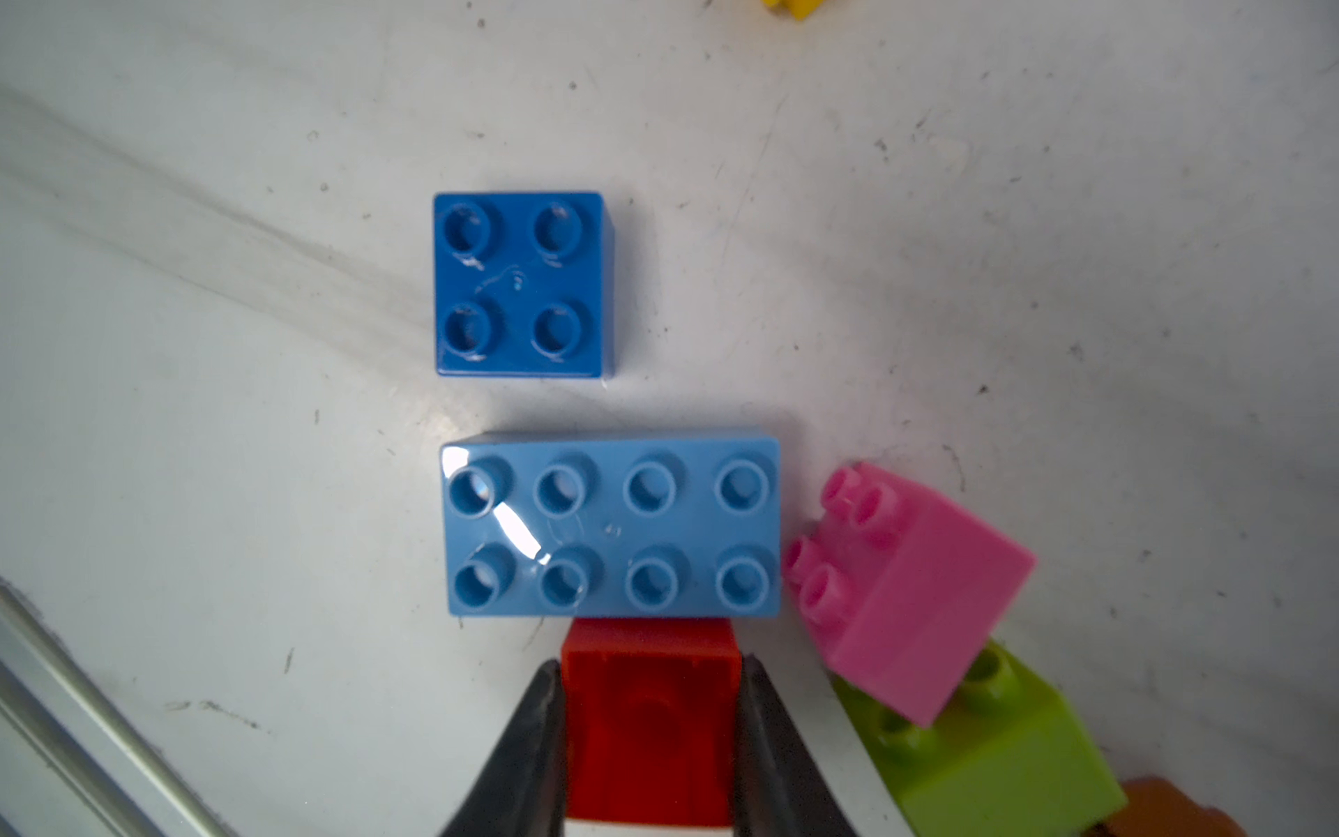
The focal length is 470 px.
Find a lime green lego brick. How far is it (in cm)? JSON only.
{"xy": [993, 755], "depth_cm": 7.4}
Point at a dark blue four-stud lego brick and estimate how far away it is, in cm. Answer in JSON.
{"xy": [522, 284], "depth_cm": 8.5}
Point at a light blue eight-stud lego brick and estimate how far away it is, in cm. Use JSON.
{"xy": [611, 526], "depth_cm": 8.5}
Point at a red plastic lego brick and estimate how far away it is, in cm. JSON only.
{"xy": [651, 725], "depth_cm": 8.0}
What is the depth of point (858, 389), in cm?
10.2
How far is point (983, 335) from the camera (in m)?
0.100
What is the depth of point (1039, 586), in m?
0.103
